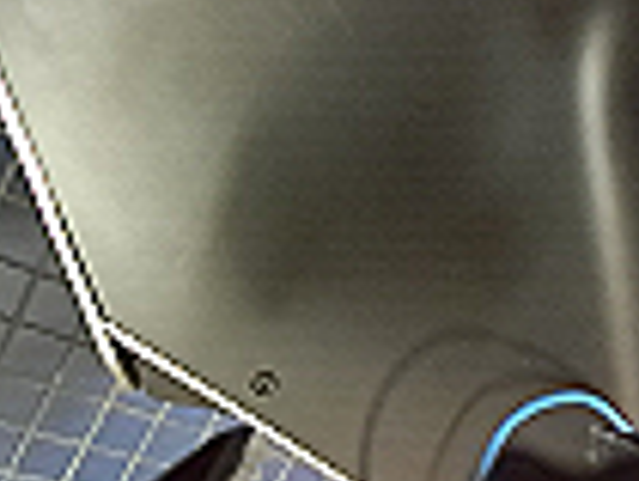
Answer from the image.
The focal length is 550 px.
<question>What's the length of the vector from pixel <429, 471> to pixel <69, 477> (centimetres)? Leave out the unit.</question>
<answer>45.6</answer>
<question>At what distance from the camera does pixel <143, 441> appear (centimetres)? Leave out the unit.</question>
<answer>54.9</answer>
<question>Work out how far pixel <575, 404> is from the camera's viewpoint. Give it in centimetres. Leave out the unit.</question>
<answer>23.2</answer>
<question>I'm trying to figure out how much farther back pixel <69, 477> is than pixel <459, 325>. Any idea (centimetres)? Leave out the unit.</question>
<answer>33.3</answer>
